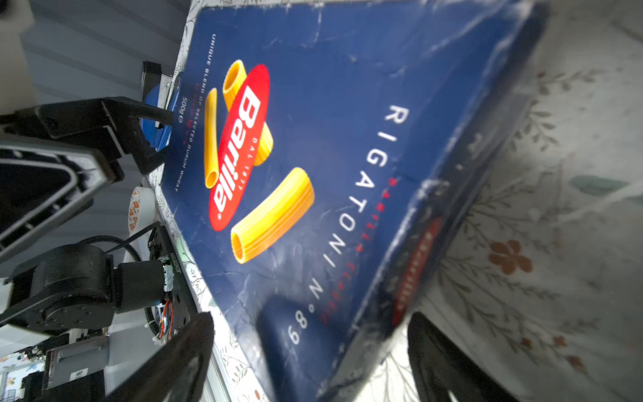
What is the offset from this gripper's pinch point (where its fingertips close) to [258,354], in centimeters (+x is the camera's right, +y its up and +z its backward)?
(-2.1, -1.2, -0.1)

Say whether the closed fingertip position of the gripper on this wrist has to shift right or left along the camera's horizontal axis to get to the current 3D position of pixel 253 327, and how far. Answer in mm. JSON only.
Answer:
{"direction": "left", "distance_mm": 24}

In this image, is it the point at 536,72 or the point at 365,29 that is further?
the point at 536,72

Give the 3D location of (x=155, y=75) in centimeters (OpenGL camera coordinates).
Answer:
(-25.0, 18.2, -36.4)

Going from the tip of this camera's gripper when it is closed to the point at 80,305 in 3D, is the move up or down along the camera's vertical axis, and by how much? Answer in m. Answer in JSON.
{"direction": "down", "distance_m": 0.063}

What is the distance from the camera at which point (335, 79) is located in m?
0.08

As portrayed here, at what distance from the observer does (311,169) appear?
0.09 m

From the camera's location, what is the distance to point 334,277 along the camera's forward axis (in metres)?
0.07

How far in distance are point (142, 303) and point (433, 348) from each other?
36.9cm

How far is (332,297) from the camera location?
0.243 feet

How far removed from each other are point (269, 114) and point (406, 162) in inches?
2.70

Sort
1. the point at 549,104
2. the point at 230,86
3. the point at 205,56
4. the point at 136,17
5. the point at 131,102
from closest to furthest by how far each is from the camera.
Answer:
the point at 549,104, the point at 230,86, the point at 205,56, the point at 131,102, the point at 136,17

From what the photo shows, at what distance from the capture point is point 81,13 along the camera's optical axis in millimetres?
377

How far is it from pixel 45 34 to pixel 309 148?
1.834 ft

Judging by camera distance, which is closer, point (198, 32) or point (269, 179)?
point (269, 179)

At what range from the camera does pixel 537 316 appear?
0.09 m

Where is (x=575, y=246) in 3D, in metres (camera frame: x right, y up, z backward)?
(0.101, -0.018, -0.086)

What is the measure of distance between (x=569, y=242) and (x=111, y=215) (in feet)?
2.43

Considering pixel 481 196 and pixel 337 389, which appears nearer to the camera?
pixel 337 389

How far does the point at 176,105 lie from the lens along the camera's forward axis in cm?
18.3

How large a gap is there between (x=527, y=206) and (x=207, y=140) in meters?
0.17

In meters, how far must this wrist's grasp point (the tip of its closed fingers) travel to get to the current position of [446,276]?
0.07

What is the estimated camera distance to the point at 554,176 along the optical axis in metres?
0.09

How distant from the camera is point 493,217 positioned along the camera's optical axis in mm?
102

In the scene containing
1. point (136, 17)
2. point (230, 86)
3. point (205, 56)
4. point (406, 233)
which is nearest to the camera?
point (406, 233)

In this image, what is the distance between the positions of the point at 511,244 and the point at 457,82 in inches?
3.22

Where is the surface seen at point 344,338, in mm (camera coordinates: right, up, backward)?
(11, -41, -69)
